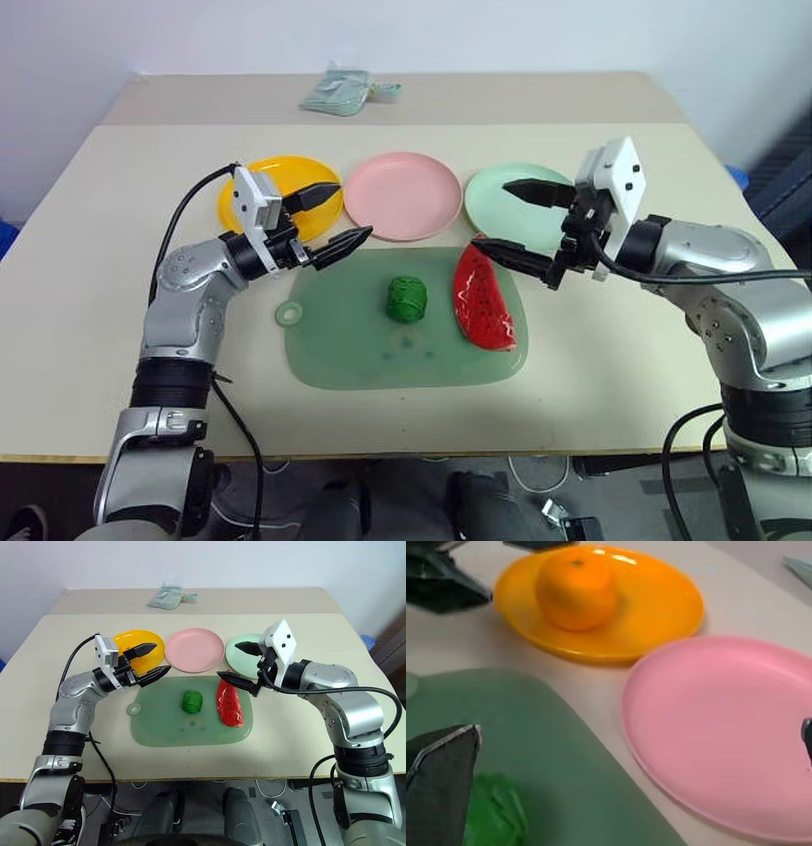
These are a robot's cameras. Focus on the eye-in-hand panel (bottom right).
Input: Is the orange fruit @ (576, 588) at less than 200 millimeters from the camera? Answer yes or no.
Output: no
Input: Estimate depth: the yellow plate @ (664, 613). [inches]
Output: About 17.9 inches from the camera.
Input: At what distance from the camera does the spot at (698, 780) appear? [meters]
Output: 0.302 meters or so.
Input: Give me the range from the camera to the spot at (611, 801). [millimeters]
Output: Somewhere near 283 millimeters.
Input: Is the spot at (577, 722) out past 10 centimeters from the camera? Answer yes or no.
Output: yes
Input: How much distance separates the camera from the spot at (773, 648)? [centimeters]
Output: The camera is 40.0 centimeters from the spot at (773, 648).
